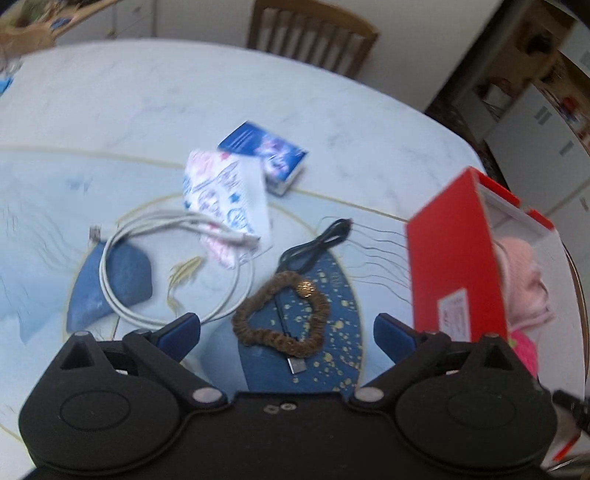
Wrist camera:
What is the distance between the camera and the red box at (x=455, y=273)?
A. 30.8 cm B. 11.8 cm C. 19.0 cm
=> C
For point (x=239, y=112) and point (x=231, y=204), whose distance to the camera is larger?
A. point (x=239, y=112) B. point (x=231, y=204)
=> A
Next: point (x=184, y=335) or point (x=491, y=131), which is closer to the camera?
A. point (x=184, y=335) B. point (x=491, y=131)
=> A
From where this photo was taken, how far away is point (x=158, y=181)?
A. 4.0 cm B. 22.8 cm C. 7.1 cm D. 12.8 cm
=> B
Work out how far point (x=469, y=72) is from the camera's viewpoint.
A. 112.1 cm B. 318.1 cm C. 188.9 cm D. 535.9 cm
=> C
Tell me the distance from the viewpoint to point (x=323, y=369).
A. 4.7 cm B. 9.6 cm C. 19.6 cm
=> C
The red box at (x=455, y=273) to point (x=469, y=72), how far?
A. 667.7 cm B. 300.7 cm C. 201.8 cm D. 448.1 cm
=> B
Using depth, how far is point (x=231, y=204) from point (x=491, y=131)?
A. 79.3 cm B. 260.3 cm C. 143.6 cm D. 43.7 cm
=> B
